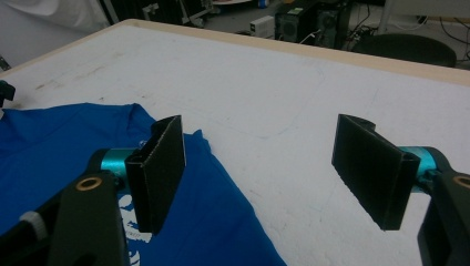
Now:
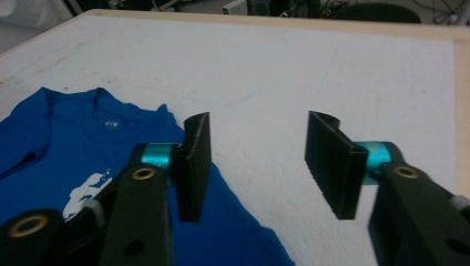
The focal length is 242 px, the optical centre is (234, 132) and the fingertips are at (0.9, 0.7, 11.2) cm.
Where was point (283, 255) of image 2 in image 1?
out of view
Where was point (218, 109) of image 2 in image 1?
[254, 140]
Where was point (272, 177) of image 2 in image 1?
[309, 225]
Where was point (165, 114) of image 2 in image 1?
[200, 140]
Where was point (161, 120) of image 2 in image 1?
[196, 146]
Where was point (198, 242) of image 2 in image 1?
out of view
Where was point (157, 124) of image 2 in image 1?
[192, 150]
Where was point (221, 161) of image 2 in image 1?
[255, 199]
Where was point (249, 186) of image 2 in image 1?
[285, 231]
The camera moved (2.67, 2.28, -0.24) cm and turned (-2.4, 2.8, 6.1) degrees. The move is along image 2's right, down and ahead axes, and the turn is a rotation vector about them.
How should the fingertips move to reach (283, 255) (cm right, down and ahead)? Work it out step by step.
In image 1: out of view, so can't triangulate
Depth ≈ 15.9 cm
Right of the camera = (x - centre x) * depth / focal length = (283 - 234) * 15.9 / 242 = 3.2 cm
Down from the camera = (y - centre y) * depth / focal length = (255 - 132) * 15.9 / 242 = 8.1 cm
Offset = (right, down, depth) - fingertips = (3.2, 8.1, 15.9) - (0.9, 0.7, 11.2) = (2.3, 7.4, 4.7) cm
Between the fingers? no
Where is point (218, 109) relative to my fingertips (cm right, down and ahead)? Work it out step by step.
In image 1: (254, 140)
Lens distortion: small
With the camera's turn undone = (254, 140) rotated by (2.4, -2.8, -6.1) degrees = (242, 128)
Shift in x = 242 - 218 = 24 px
Pixels from centre = 242 - 234 = 8 px
Depth = (focal length * move right - pixels from centre * move ahead) / shift = (242 * 2.67 - 8 * (-0.24)) / 24 = (646.14 - (-1.92)) / 24 = 648.06 / 24 = 27.0 cm
Right of the camera = (x - centre x) * depth / focal length = (218 - 234) * 27.0 / 242 = -1.8 cm
Down from the camera = (y - centre y) * depth / focal length = (109 - 132) * 27.0 / 242 = -2.6 cm
Offset = (right, down, depth) - fingertips = (-1.8, -2.6, 27.0) - (0.9, 0.7, 11.2) = (-2.7, -3.3, 15.8) cm
Between the fingers? no
